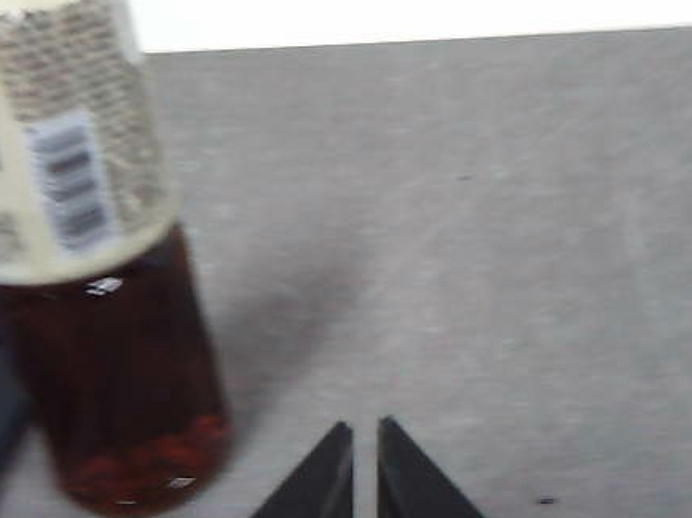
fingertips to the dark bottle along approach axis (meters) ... 0.078
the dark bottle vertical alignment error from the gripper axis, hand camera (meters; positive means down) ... -0.023
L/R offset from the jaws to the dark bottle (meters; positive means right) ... -0.080
